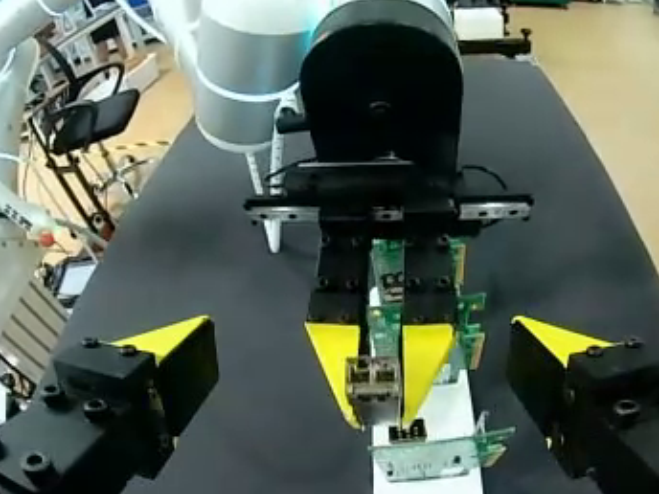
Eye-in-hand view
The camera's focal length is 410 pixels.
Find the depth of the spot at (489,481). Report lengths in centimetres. Depth: 25.1 cm.
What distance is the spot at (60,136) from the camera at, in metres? Somewhere near 1.469 m.
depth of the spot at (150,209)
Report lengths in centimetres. Estimated at 55.9 cm.
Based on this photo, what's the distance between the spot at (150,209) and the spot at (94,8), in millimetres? My estimate is 3374 mm.
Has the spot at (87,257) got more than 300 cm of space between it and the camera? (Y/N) N
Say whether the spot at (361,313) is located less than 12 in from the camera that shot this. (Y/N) Y
